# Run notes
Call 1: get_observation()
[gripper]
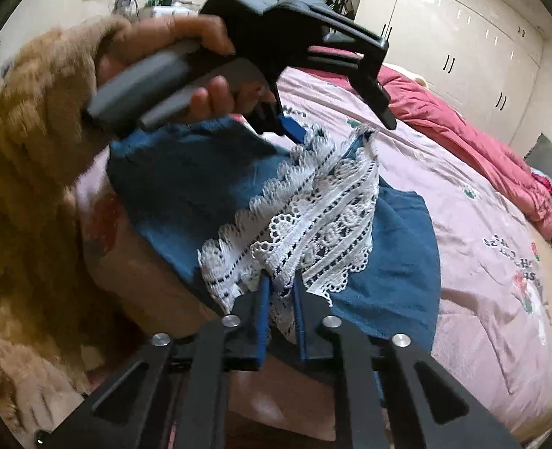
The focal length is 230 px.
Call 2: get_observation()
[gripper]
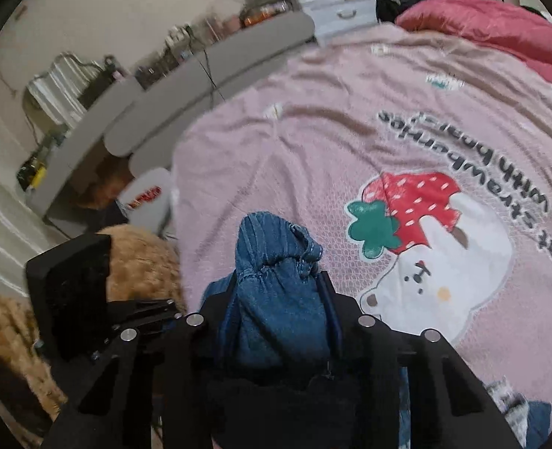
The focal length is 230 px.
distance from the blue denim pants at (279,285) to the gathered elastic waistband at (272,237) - 1.2 inches.
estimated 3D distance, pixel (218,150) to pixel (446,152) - 11.6 inches.
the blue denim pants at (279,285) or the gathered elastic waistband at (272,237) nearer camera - The blue denim pants.
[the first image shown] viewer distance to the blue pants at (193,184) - 7.1 inches.
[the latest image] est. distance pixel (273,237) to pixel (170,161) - 43.5 inches.
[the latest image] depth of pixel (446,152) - 6.7 inches.
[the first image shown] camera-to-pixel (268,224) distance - 6.3 inches.
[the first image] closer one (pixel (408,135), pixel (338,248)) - Pixel (338,248).
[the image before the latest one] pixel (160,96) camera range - 3.9 inches.
